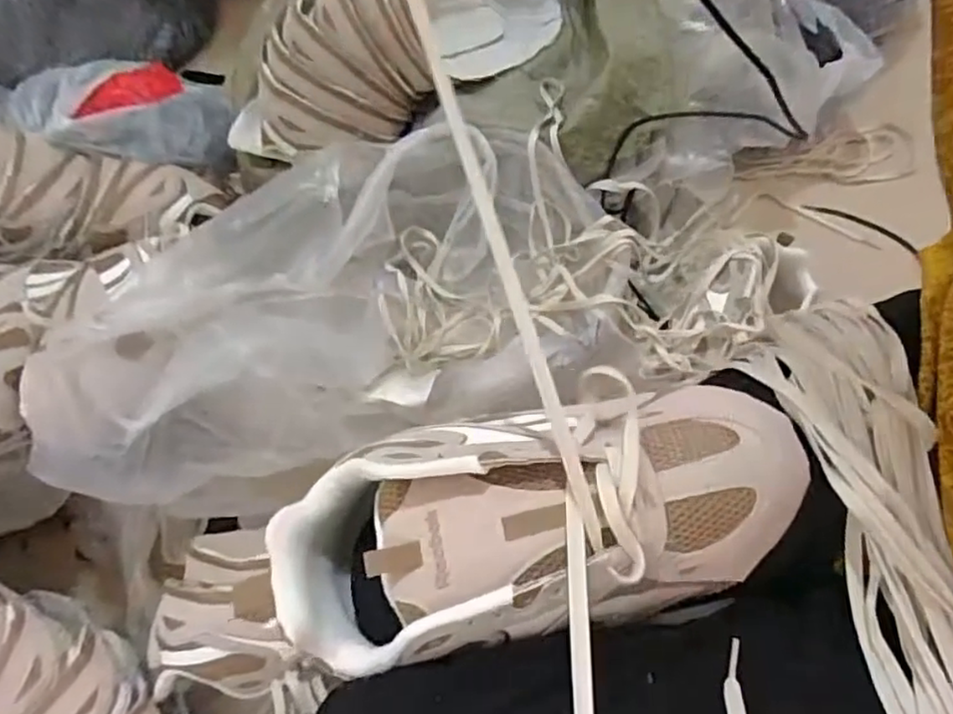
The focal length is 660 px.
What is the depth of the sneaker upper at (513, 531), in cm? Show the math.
Edge pixels: (270, 583), (810, 473)
Real span ≈ 27.5 cm
Span in pixels = √((810 - 270)² + (583 - 473)²) = 551 px
Distance = focal length · real span / span in pixels = 660 · 27.5 / 551 = 32.9 cm
